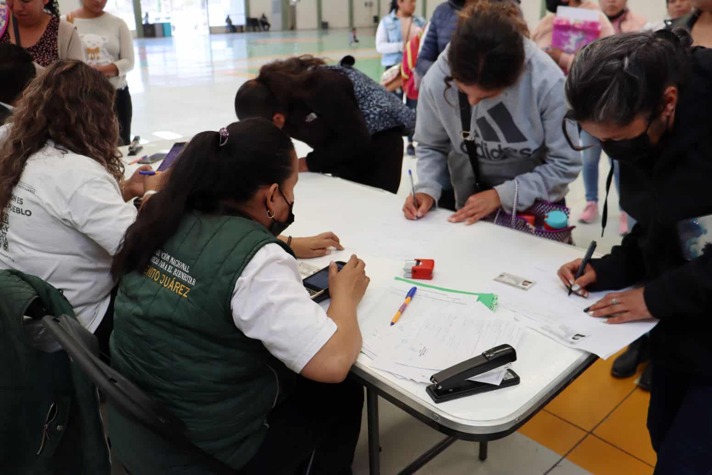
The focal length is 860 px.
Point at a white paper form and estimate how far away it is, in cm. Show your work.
Pixel: (567, 314)
Edge pixels: (494, 283), (631, 341)
Apparent size = √((631 − 494)² + (341 − 283)²) = 149 px
Physical size ≈ 28.6 cm
Distance from the camera = focal length × physical size ÷ apparent size = 860 × 28.6 ÷ 149 = 165.1 cm
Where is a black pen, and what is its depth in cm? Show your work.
Pixel: (584, 264)
Edge pixels: (569, 295), (595, 241)
Apparent size = √((595 − 569)² + (295 − 241)²) = 60 px
Physical size ≈ 12.4 cm
Distance from the camera = focal length × physical size ÷ apparent size = 860 × 12.4 ÷ 60 = 177.7 cm
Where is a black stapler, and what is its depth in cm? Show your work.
Pixel: (470, 369)
Edge pixels: (428, 393), (516, 357)
Apparent size = √((516 − 428)² + (393 − 357)²) = 95 px
Physical size ≈ 16.1 cm
Distance from the camera = focal length × physical size ÷ apparent size = 860 × 16.1 ÷ 95 = 145.7 cm
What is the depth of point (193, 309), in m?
1.45
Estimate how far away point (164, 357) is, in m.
1.50
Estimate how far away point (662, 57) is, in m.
1.46
